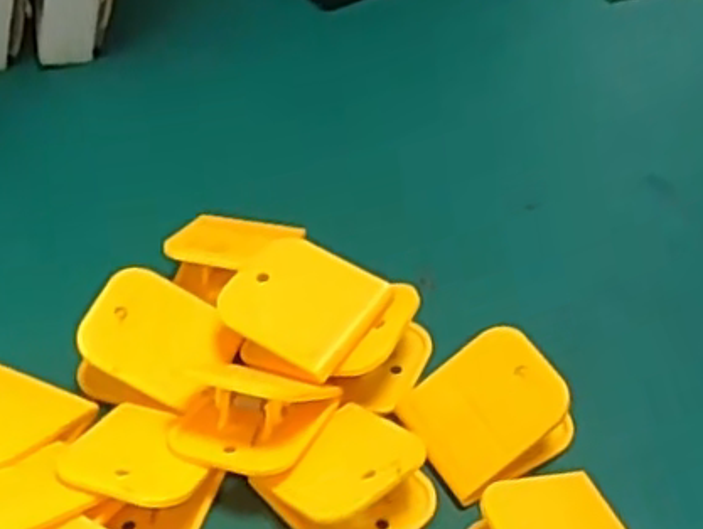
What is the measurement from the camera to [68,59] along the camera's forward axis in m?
0.526

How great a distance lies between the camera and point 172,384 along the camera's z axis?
366 millimetres

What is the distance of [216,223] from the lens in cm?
41.4

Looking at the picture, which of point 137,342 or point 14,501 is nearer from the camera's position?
point 14,501

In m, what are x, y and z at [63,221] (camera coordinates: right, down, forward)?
(-0.151, -0.022, 0.524)

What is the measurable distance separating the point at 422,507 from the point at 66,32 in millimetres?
319

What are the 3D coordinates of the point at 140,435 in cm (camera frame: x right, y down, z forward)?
(-7.4, 6.1, 34.8)

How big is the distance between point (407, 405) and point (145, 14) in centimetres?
29.3

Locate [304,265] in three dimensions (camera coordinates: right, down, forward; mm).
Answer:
(-18, 0, 378)

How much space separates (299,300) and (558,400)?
103 mm

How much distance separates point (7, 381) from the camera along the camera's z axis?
1.235 ft

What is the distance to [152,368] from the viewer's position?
36.7cm

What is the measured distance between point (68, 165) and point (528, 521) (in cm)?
32.8

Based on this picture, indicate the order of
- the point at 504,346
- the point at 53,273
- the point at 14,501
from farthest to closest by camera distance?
the point at 53,273, the point at 504,346, the point at 14,501

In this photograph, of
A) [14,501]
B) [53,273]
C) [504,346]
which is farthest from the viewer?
[53,273]

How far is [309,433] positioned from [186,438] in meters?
0.043

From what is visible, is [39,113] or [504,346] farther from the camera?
[39,113]

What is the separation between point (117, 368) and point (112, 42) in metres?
0.236

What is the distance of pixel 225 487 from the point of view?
0.349m

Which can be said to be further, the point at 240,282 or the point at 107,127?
the point at 107,127

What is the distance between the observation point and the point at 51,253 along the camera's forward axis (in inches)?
20.53

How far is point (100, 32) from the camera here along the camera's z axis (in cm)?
52.1

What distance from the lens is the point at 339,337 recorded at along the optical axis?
35.9 cm
